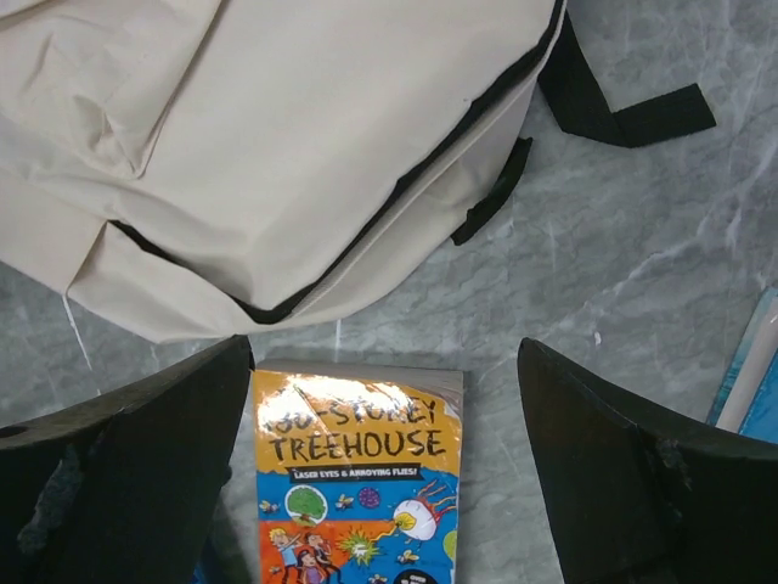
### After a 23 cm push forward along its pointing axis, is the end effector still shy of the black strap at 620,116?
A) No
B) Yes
A

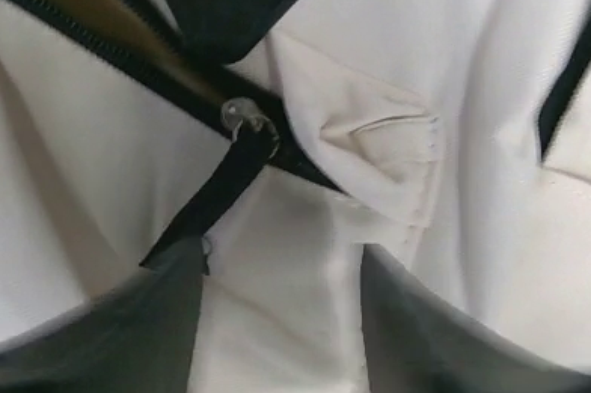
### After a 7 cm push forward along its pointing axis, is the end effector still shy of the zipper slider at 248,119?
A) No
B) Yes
A

